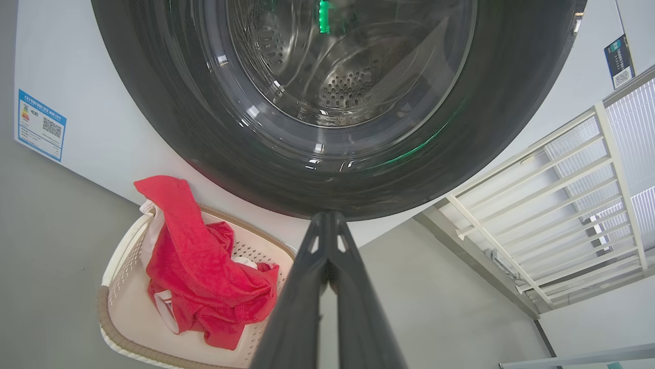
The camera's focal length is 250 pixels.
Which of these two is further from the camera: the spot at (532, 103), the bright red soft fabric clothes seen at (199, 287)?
bright red soft fabric clothes seen at (199, 287)
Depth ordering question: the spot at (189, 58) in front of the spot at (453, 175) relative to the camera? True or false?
true
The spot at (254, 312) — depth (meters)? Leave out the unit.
0.391
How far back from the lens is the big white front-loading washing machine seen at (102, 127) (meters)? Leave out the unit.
0.363
